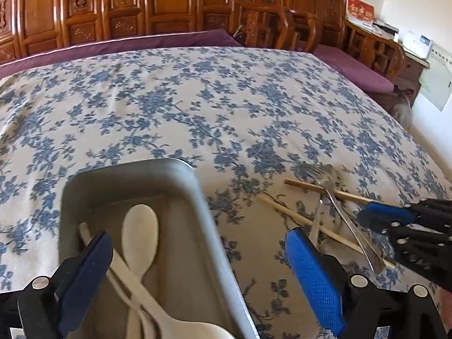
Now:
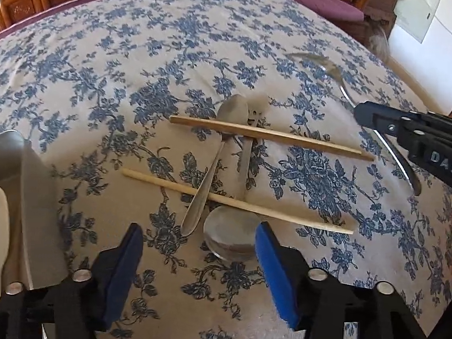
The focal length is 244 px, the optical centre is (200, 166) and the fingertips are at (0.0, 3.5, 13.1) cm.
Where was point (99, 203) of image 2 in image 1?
[240, 230]
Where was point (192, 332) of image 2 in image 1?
[312, 322]
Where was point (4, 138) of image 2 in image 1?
[162, 164]
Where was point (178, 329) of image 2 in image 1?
[303, 321]
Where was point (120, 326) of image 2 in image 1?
[262, 321]
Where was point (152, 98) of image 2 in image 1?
[263, 155]
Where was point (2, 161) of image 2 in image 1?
[150, 183]
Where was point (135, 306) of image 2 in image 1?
[274, 305]
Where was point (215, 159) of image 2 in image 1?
[317, 207]
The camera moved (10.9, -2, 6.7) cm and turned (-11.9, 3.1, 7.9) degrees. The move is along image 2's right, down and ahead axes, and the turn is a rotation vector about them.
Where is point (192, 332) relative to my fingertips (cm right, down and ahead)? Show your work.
Same point in image 1: (312, 322)
Lens distortion: too large to triangulate
Estimated depth ≈ 12.8 cm
Right of the camera ≈ -0.5 cm
Down from the camera ≈ 10.5 cm
Offset = (right, down, depth) - fingertips = (-0.5, 10.5, 12.8) - (0.0, 3.5, 13.1) = (-0.5, 7.0, -0.3) cm
Would the fingertips close on that exact spot? no
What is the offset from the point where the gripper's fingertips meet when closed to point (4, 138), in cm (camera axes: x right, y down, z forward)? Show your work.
Same point in image 1: (162, 164)
Lens distortion: too large to triangulate
Estimated depth ≈ 15.0 cm
Right of the camera ≈ -15.9 cm
Down from the camera ≈ -2.3 cm
Offset = (right, down, depth) - fingertips = (-15.9, -2.3, 15.0) - (0.0, 3.5, 13.1) = (-15.9, -5.8, 1.9) cm
Would the fingertips close on that exact spot? no
